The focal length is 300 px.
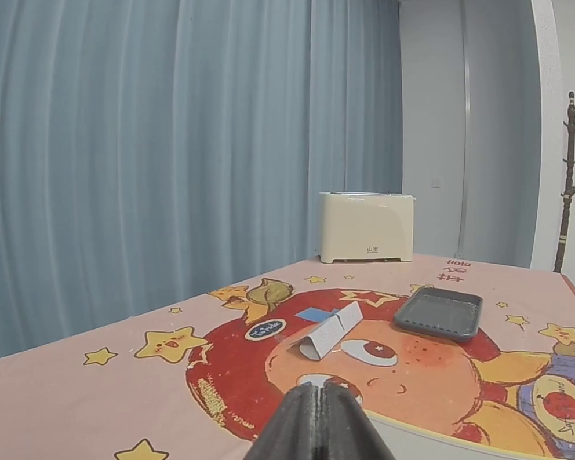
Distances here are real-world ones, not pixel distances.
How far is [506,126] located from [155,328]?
2.842m

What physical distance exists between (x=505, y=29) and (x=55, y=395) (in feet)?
11.020

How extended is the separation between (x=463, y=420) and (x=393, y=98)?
2745mm

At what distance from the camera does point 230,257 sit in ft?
4.146

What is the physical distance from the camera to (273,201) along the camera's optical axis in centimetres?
141.1

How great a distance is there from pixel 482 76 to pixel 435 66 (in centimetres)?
45.4

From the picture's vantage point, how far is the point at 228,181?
3.810 feet

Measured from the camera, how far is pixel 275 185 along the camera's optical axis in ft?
4.627

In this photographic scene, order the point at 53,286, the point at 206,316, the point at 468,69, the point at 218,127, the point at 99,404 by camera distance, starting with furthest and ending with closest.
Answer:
the point at 468,69
the point at 218,127
the point at 53,286
the point at 206,316
the point at 99,404

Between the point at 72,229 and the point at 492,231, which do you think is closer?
the point at 72,229

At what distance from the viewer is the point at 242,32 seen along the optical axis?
1.113 m

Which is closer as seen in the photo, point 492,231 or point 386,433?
point 386,433

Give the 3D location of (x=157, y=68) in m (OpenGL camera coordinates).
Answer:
(-0.422, 0.518, -0.869)

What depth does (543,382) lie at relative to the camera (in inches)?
8.52

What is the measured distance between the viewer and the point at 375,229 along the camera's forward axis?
0.680 meters

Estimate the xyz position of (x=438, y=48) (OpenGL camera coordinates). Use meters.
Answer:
(1.395, 1.730, -2.385)

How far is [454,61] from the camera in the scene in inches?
91.15

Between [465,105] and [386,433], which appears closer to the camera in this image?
[386,433]

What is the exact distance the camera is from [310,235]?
167.3cm

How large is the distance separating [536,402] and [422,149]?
9.109ft

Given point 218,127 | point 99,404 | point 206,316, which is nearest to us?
point 99,404

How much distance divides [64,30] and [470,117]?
9.225 feet

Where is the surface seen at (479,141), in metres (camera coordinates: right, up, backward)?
(1.653, 0.783, -2.273)
